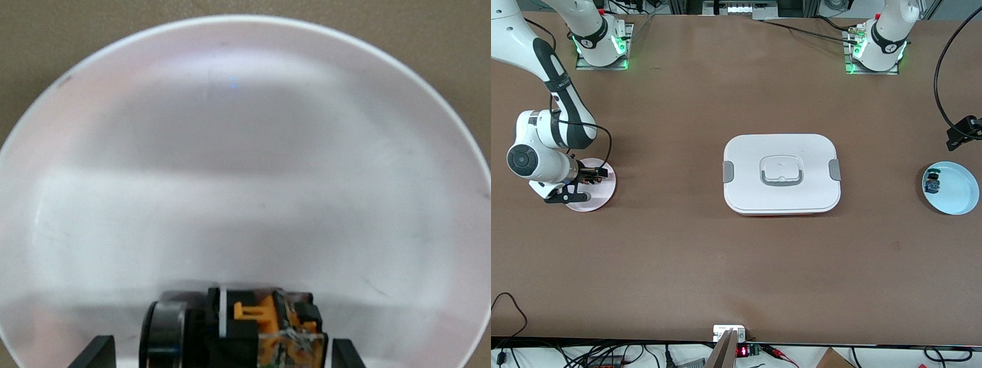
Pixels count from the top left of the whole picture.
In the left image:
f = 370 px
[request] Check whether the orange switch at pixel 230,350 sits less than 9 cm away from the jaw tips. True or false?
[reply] true
